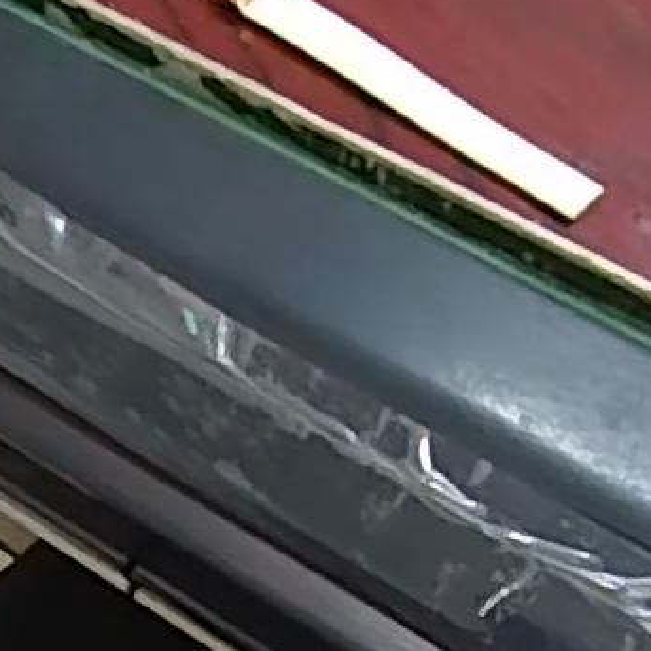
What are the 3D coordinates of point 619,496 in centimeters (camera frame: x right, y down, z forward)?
(5.2, 3.0, 21.5)

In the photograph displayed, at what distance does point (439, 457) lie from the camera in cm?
22.0

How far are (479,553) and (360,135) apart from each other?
9.2 centimetres

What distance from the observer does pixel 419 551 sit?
21.4 centimetres

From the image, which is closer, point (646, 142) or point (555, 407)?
point (555, 407)

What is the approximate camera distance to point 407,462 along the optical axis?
0.721ft

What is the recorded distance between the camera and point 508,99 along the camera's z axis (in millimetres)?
259

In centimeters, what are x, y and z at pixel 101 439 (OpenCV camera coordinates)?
(-4.4, 2.2, 23.4)

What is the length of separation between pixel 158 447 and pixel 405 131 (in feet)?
0.271

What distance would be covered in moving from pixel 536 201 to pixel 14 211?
104 millimetres

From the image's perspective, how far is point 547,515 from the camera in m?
0.214

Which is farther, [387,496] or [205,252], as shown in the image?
[205,252]

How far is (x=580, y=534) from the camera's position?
0.212 meters

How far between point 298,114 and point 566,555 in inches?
4.24

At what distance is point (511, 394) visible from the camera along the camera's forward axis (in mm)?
226

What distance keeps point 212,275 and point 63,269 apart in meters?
0.030

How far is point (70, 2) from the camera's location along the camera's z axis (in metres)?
0.278

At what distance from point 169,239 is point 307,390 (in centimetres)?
4.3

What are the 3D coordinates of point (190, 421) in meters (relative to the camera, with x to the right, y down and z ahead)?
(-0.026, 0.018, 0.228)

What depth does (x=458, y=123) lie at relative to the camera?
255mm
